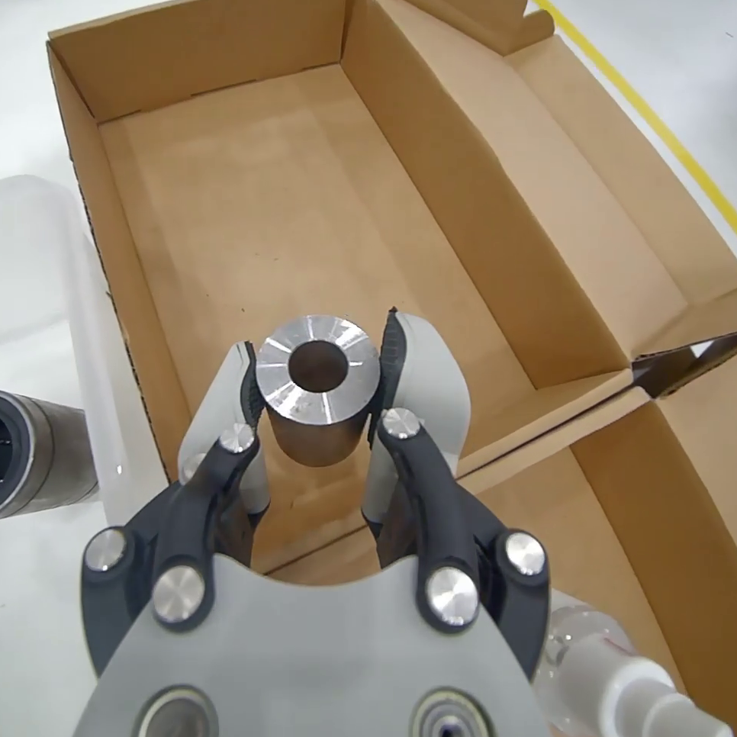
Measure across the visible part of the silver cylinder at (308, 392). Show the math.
Actual span ≈ 3.5 cm
Edges: (266, 406), (379, 370)
Apparent span = sqrt((379 - 266)^2 + (406 - 370)^2) = 119 px
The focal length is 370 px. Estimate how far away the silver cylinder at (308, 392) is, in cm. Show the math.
Depth = focal length * actual span / apparent span = 370 * 3.5 / 119 = 10.9 cm
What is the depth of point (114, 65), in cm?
22.8
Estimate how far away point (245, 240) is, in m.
0.24
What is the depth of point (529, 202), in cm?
19.1
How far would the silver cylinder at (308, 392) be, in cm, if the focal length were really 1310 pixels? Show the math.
Depth = focal length * actual span / apparent span = 1310 * 3.5 / 119 = 38.5 cm
